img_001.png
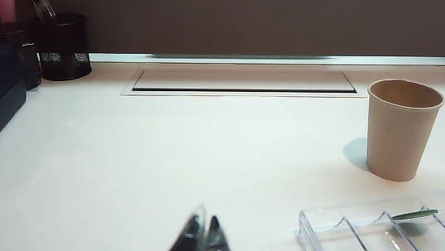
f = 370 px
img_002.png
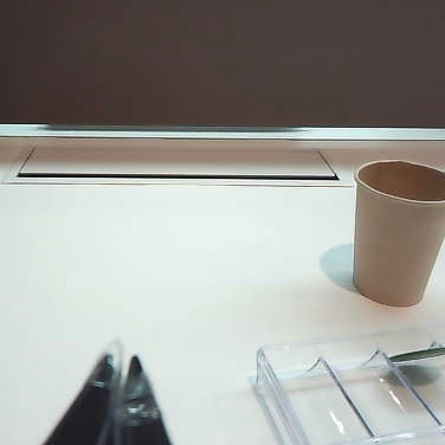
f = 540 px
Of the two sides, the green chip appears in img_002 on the right.
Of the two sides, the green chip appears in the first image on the right.
